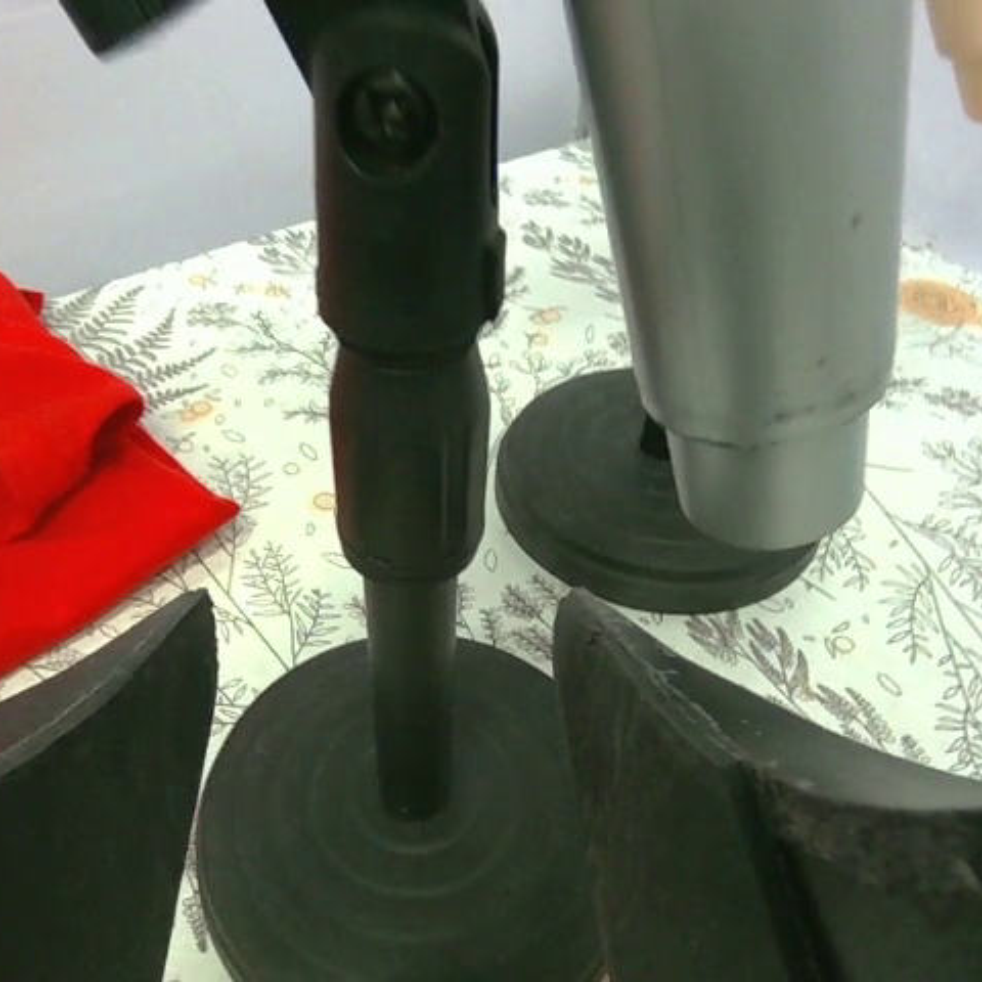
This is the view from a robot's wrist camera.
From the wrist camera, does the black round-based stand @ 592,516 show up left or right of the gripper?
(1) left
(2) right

(2) right

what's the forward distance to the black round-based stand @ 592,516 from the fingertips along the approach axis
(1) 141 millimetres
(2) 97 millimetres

(2) 97 millimetres

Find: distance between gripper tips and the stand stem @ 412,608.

6 millimetres

